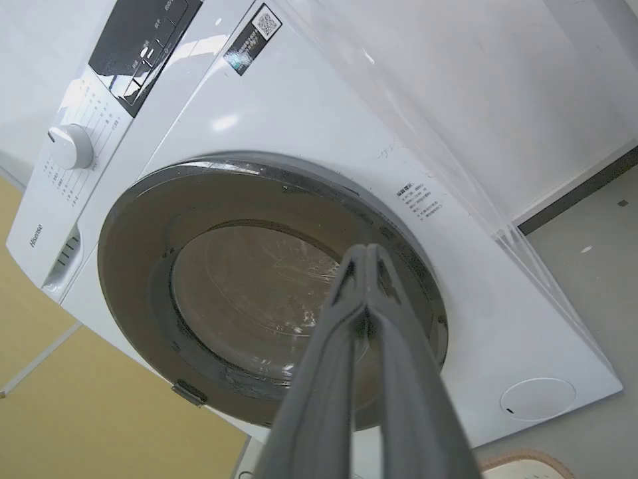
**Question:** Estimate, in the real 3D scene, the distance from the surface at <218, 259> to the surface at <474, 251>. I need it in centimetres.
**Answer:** 35 centimetres

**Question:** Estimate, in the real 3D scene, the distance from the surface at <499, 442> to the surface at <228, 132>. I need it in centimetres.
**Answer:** 66 centimetres

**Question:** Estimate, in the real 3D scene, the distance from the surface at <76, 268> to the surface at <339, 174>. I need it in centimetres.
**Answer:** 46 centimetres

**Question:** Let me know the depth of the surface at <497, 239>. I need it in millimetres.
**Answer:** 362 millimetres

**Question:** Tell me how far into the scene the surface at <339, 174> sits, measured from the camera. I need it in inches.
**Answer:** 14 inches

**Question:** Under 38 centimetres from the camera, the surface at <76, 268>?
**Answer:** no

